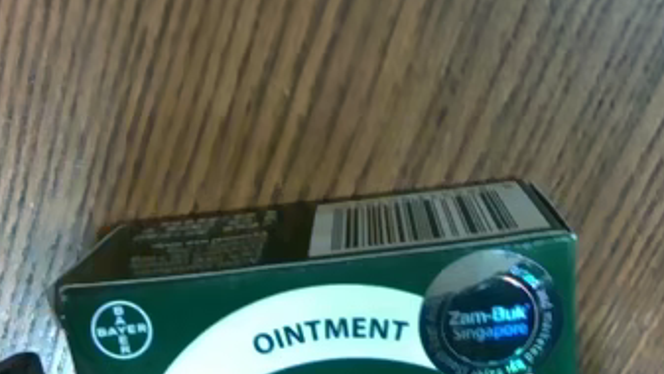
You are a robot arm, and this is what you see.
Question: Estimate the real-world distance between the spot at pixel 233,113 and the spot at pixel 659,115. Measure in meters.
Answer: The distance of the spot at pixel 233,113 from the spot at pixel 659,115 is about 0.067 meters.

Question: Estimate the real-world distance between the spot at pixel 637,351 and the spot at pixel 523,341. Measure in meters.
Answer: The distance of the spot at pixel 637,351 from the spot at pixel 523,341 is about 0.040 meters.

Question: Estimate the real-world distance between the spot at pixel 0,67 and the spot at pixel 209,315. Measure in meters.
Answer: The distance of the spot at pixel 0,67 from the spot at pixel 209,315 is about 0.054 meters.

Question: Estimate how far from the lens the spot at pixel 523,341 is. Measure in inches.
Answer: Seen from the camera, the spot at pixel 523,341 lies at a depth of 3.2 inches.

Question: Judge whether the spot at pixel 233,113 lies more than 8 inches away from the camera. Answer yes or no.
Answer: No

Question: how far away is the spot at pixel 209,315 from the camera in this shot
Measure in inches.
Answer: The distance between the lens and the spot at pixel 209,315 is 3.2 inches.

